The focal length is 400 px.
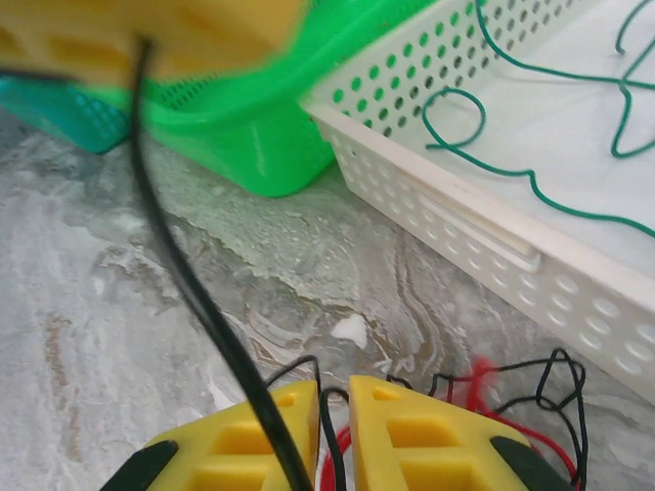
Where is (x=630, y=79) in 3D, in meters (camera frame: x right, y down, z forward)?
(0.214, -0.118, 0.280)

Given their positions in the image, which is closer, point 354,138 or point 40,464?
point 354,138

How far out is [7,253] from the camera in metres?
0.355

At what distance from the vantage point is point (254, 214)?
301 mm

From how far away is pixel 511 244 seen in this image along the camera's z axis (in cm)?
14.4

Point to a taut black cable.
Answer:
(174, 256)

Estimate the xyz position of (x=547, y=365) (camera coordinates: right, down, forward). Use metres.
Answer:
(0.100, 0.055, 0.182)

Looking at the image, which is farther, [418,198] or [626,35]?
[626,35]

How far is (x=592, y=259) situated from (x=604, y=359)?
7.0 centimetres

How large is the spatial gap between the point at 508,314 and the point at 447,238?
0.049m

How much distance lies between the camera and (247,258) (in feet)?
0.901

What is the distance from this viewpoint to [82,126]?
388 mm

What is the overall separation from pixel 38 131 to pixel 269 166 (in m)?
0.431

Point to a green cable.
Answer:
[532,180]

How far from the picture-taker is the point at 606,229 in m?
0.213

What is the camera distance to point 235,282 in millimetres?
264

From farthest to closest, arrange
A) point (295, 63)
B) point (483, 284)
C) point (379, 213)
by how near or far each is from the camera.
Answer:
point (295, 63) > point (379, 213) > point (483, 284)

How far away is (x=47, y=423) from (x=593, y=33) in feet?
1.583

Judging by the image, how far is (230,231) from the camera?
0.297 meters
